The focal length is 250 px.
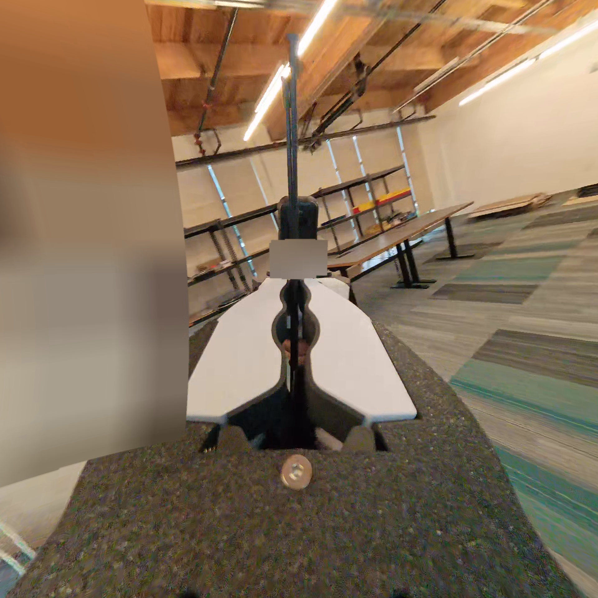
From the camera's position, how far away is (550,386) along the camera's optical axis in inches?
55.87

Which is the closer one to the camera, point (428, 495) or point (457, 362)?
point (428, 495)

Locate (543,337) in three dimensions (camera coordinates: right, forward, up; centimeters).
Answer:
(173.0, 177.4, -27.2)

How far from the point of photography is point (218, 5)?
170.6 centimetres

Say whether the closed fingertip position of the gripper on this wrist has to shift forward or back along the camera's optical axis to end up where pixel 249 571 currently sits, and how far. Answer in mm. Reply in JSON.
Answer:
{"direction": "back", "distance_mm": 105}

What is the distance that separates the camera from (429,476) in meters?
0.049

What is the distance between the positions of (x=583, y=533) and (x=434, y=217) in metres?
3.243

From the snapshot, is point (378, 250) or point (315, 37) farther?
point (315, 37)

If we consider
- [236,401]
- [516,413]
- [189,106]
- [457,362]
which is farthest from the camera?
[189,106]

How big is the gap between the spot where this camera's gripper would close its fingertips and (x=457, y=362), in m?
2.117

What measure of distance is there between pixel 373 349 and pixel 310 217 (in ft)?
0.735

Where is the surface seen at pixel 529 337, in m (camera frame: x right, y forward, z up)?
(1.687, 1.835, -0.279)

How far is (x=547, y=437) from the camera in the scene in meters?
1.184

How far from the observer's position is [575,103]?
14.848ft

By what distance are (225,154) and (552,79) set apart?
241.82 inches

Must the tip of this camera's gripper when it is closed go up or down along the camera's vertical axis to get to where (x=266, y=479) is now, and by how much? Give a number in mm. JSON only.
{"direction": "down", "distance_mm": 45}

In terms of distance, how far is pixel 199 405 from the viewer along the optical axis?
0.214 ft

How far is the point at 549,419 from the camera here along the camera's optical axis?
4.121ft

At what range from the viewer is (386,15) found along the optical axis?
93.78 inches

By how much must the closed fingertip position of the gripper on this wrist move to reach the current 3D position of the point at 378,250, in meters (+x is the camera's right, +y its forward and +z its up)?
(0.861, 2.557, 0.511)

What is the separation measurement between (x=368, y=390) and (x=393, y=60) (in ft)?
19.294

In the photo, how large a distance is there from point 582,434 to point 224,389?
1.800 meters

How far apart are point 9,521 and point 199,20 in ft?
12.419

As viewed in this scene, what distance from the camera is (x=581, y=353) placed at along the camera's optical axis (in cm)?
154.4

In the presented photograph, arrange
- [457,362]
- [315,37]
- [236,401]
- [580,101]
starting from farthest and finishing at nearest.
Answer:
[580,101], [315,37], [457,362], [236,401]

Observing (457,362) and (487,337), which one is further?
(487,337)

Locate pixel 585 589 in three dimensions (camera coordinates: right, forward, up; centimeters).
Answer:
(87.2, 76.4, -88.4)
